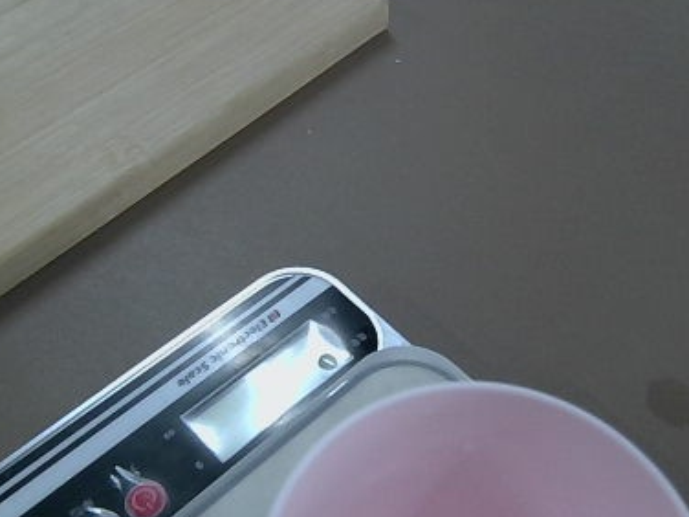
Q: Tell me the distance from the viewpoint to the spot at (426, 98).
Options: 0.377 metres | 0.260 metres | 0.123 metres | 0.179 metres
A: 0.377 metres
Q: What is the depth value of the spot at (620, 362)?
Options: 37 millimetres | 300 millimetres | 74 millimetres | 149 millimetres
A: 300 millimetres
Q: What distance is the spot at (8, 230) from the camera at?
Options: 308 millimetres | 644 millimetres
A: 308 millimetres
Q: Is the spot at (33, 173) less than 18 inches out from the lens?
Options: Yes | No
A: Yes
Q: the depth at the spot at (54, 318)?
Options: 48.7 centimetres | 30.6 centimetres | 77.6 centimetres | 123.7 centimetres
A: 30.6 centimetres
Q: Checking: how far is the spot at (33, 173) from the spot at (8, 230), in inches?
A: 1.1 inches
